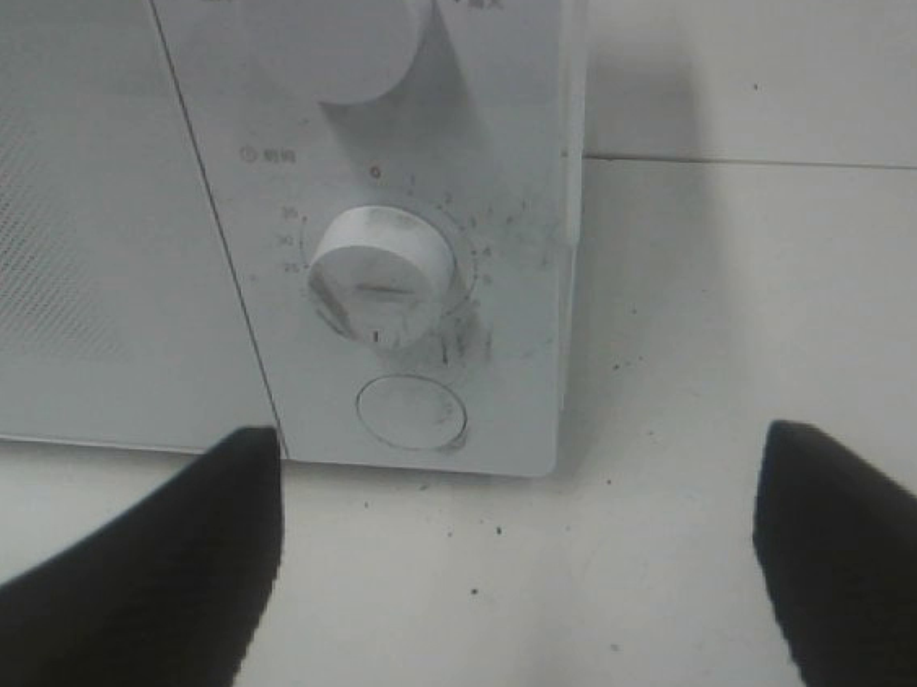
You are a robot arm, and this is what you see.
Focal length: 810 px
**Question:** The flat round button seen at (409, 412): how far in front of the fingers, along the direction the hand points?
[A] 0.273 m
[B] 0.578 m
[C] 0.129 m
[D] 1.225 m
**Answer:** [C]

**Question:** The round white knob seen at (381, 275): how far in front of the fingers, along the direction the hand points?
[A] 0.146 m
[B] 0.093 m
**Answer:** [B]

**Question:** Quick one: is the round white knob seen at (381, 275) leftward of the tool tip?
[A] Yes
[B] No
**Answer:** [A]

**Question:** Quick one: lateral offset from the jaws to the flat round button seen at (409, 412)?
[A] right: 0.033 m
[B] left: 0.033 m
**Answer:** [B]

